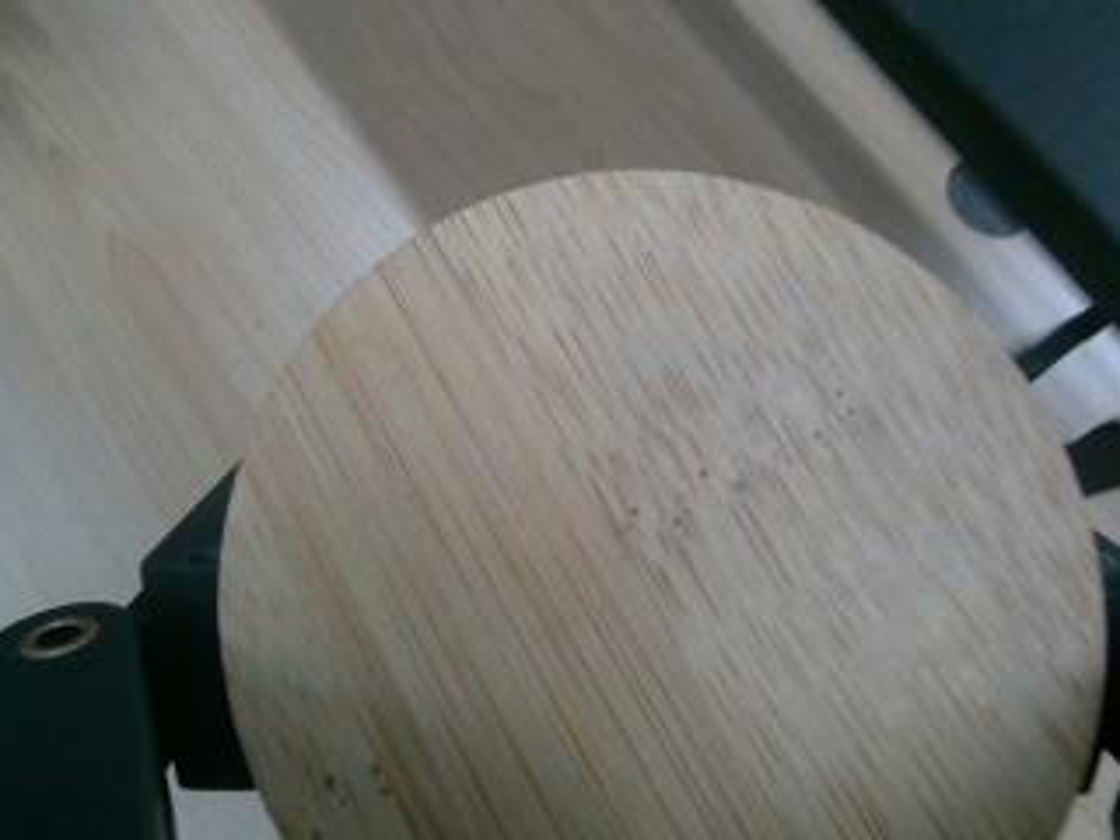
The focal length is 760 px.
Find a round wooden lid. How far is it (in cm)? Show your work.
Position in the image: (659, 586)
Endpoints: (236, 503), (1079, 503)
Size in the image = 1079 − 236 = 843 px
Physical size ≈ 7.8 cm
Distance = focal length × physical size ÷ size in the image = 760 × 7.8 ÷ 843 = 7.0 cm
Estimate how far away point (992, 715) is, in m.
0.066
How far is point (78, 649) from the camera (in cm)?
6.9
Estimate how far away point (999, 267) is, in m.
0.396
